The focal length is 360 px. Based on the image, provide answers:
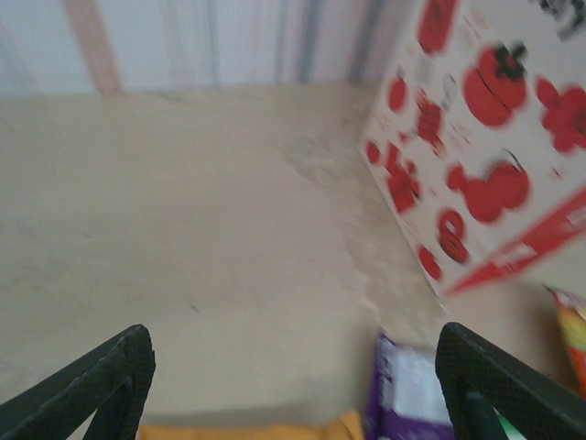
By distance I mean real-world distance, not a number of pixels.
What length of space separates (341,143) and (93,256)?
315mm

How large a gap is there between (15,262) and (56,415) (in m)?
0.345

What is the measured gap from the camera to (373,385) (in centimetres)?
28.0

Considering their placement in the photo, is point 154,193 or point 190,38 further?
point 190,38

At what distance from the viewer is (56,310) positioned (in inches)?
12.23

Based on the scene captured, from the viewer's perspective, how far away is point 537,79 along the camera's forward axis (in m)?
0.218

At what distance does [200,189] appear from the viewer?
401mm

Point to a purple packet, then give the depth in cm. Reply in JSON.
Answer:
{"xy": [412, 394], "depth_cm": 27.6}

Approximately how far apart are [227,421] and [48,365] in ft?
0.501

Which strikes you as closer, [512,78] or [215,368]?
[512,78]

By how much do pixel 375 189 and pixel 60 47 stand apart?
0.407 metres

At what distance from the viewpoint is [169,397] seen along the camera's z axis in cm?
28.3

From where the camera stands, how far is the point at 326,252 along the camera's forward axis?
1.223ft

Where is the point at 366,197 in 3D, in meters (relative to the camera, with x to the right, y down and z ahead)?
(0.091, -0.024, 0.420)

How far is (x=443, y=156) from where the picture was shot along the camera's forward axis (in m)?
0.307

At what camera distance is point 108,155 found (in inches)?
16.29

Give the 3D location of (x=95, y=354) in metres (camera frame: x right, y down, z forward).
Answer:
(-0.043, 0.030, 0.078)

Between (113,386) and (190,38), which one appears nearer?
(113,386)
